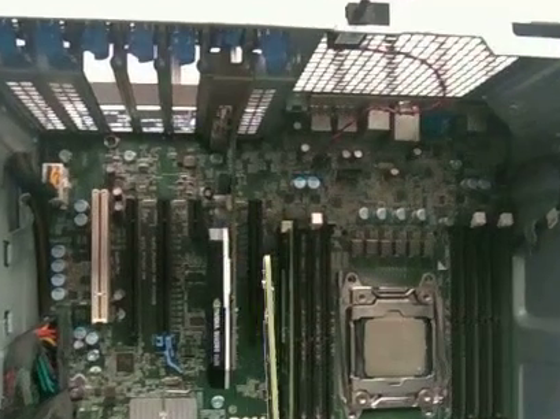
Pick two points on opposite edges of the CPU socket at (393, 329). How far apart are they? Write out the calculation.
Physical size ≈ 8.3 cm
Edges: (392, 287), (395, 407)
Size in the image = √((395 - 392)² + (407 - 287)²) = 120 px
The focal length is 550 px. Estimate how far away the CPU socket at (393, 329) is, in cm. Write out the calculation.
Depth = focal length × physical size / size in the image = 550 × 8.3 / 120 = 38.0 cm
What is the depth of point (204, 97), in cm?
28.6
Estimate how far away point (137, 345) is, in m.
0.361
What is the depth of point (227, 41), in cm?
25.2
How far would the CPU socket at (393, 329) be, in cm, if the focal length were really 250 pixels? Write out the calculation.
Depth = focal length × physical size / size in the image = 250 × 8.3 / 120 = 17.3 cm
